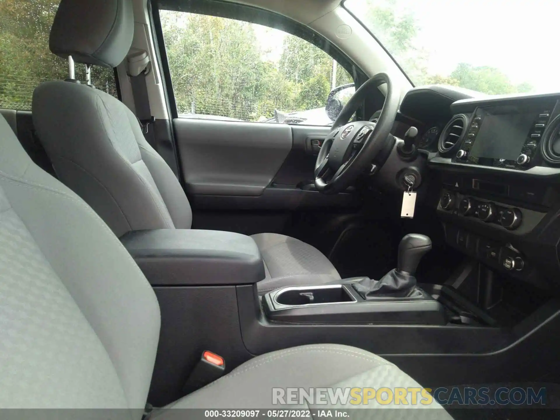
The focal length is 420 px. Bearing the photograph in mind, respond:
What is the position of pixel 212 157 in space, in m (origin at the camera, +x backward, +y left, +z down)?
(-2.10, 0.34, -0.26)

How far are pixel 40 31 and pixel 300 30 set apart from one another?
3.57ft

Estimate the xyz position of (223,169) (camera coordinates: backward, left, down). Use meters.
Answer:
(-2.11, 0.28, -0.20)

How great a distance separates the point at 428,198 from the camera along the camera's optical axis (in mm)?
1496

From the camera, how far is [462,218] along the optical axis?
131 cm

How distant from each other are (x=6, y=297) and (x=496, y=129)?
1190 mm

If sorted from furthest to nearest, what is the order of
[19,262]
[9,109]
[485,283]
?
[9,109] → [485,283] → [19,262]

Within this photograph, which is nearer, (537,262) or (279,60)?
(537,262)

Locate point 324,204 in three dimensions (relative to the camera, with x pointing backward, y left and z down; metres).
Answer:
(-2.07, -0.22, -0.03)

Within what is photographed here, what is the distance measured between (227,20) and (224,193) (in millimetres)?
805

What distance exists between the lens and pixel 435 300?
1.13 meters

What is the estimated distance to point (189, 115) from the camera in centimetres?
213

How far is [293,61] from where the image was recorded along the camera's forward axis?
2.03 meters

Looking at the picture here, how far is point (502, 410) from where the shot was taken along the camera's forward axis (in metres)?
1.17

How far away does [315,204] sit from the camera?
6.84ft

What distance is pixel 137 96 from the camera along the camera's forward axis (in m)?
2.02

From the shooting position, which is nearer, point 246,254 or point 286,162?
point 246,254

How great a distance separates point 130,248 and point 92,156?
28 centimetres

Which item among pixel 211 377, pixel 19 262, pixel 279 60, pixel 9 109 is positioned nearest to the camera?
pixel 19 262

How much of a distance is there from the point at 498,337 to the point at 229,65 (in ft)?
5.17

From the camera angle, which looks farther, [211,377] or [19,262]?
[211,377]

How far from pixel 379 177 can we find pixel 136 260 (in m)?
0.98

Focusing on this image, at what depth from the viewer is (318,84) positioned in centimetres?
206
